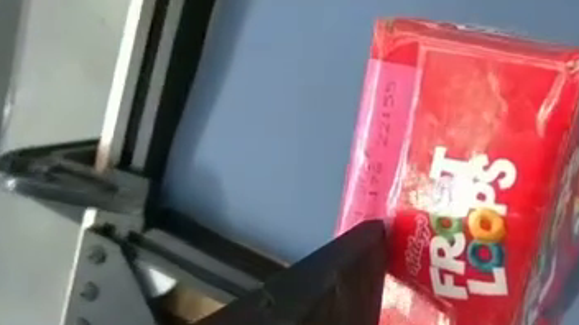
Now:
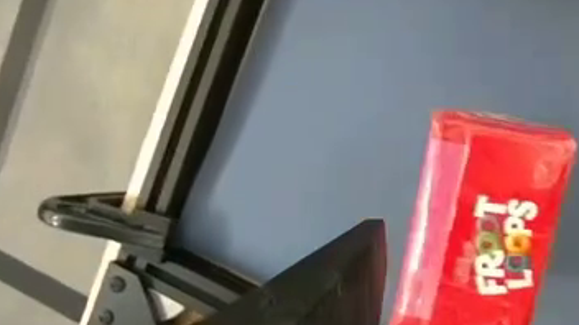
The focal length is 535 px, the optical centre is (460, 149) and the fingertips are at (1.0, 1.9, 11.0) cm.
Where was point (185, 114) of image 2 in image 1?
[154, 46]
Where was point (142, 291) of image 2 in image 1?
[126, 263]
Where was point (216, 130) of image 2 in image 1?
[196, 66]
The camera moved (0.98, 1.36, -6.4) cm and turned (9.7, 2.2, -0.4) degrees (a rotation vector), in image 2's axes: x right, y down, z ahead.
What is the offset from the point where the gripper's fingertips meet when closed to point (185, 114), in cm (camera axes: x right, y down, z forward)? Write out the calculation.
Match in image 1: (154, 46)
Lens distortion: small
With the camera's turn undone = (154, 46) rotated by (-9.7, -2.2, 0.4) degrees = (133, 134)
Shift in x = 133 - 185 = -52 px
Pixels from centre = 133 - 460 = -327 px
Depth = (focal length * move right - pixels from centre * move ahead) / shift = (535 * 0.98 - (-327) * (-6.4)) / (-52) = (524.3 - 2092.8) / (-52) = -1568.5 / (-52) = 30.2 cm
Right of the camera: about -15.7 cm
Down from the camera: about -2.0 cm
From the fingertips = (right, down, depth) - fingertips = (-15.7, -2.0, 30.2) - (1.0, 1.9, 11.0) = (-16.7, -3.9, 19.2) cm
Is that point where the fingertips would close? no
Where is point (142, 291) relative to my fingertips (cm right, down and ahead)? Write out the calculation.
Match in image 1: (126, 263)
Lens distortion: small
With the camera's turn undone = (126, 263) rotated by (-9.7, -2.2, 0.4) degrees = (77, 364)
Shift in y = 364 - 291 = 73 px
Pixels from centre = 364 - 149 = 215 px
Depth = (focal length * move down - pixels from centre * move ahead) / shift = (535 * 1.36 - 215 * (-6.4)) / 73 = (727.6 - (-1376)) / 73 = 2103.6 / 73 = 28.8 cm
Right of the camera: about -17.3 cm
Down from the camera: about 7.8 cm
From the fingertips = (right, down, depth) - fingertips = (-17.3, 7.8, 28.8) - (1.0, 1.9, 11.0) = (-18.3, 5.9, 17.8) cm
Is that point where the fingertips would close? no
